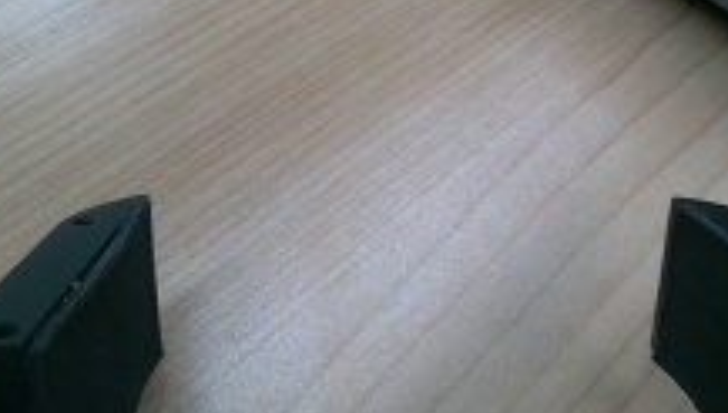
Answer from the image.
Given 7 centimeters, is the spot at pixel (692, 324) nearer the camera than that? nope
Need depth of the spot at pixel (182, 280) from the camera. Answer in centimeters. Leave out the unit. 11.3
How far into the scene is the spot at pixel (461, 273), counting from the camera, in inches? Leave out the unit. 4.6
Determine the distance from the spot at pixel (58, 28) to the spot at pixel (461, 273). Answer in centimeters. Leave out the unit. 8.9
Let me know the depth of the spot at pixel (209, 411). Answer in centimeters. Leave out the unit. 10.4
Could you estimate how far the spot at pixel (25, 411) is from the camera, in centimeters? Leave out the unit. 6.3
